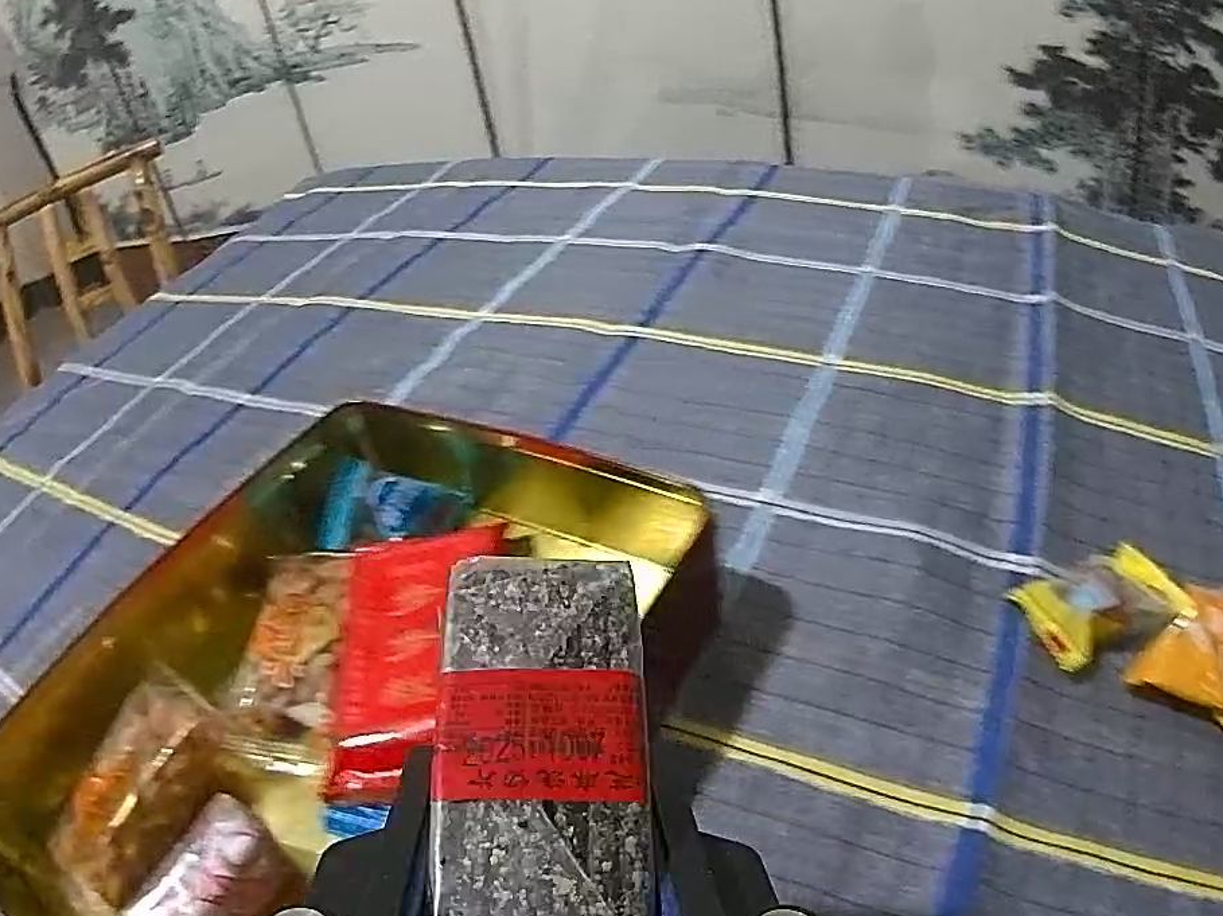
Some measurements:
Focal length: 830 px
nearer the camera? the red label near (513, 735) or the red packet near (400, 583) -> the red label
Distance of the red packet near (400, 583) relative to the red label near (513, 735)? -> 0.19 m
